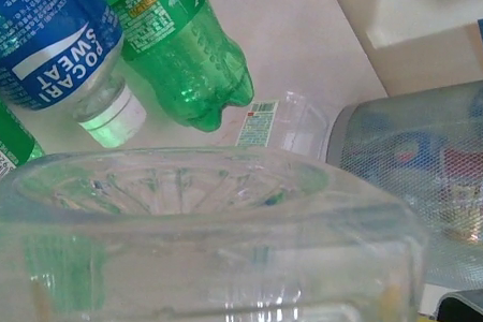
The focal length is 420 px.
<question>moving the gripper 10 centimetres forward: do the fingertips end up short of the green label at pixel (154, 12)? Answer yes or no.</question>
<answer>Yes.</answer>
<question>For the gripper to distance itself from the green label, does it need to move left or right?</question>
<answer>Right.</answer>
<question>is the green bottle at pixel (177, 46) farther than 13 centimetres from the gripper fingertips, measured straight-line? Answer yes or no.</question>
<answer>Yes.</answer>
